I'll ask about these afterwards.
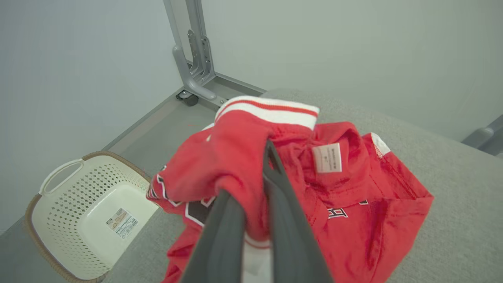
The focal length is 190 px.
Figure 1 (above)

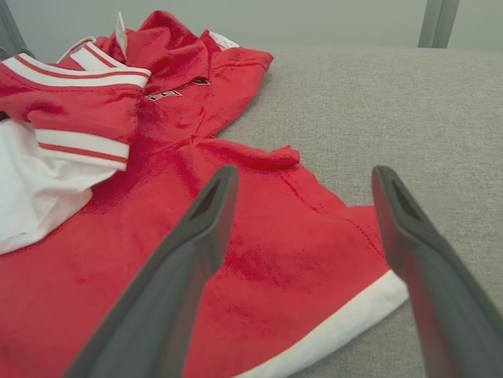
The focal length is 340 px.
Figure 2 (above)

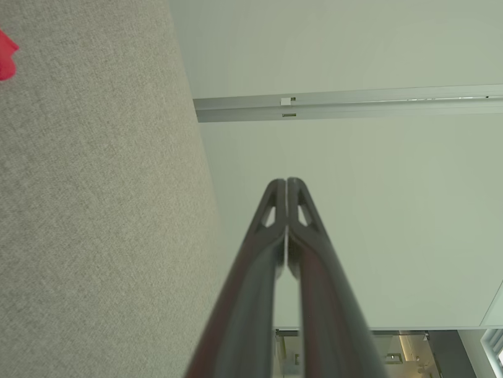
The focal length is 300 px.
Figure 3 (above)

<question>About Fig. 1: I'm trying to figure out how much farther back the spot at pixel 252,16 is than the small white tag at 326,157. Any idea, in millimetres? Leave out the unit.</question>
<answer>435</answer>
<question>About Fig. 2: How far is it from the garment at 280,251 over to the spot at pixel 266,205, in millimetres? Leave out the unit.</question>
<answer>36</answer>
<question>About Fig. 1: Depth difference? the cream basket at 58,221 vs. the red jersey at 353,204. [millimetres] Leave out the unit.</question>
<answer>267</answer>
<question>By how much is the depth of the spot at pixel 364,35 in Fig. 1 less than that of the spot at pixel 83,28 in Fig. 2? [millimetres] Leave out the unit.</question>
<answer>324</answer>
